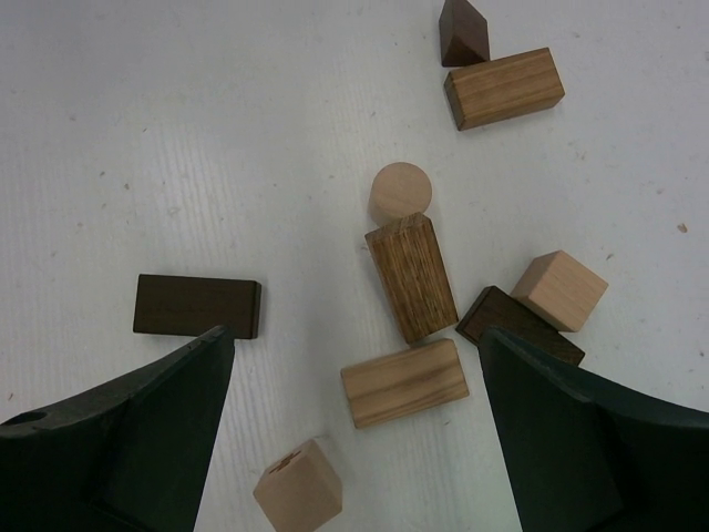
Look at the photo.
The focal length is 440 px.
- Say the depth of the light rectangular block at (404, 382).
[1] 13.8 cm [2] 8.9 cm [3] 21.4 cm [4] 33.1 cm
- 3
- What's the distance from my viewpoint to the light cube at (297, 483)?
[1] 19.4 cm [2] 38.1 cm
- 1
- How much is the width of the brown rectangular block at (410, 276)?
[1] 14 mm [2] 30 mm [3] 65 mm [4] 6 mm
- 2
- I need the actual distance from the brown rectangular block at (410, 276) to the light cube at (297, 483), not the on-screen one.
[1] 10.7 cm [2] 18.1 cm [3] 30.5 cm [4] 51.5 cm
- 1
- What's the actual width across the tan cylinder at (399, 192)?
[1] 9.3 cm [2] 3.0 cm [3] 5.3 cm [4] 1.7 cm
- 2
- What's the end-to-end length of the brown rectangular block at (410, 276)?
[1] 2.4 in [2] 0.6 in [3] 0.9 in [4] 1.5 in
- 1
